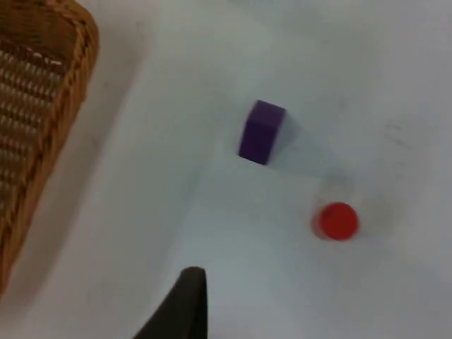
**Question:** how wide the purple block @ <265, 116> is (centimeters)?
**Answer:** Around 2.8 centimeters.

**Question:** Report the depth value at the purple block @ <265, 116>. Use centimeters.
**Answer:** Around 38.4 centimeters.

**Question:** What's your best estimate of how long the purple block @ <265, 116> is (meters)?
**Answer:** Around 0.055 meters.

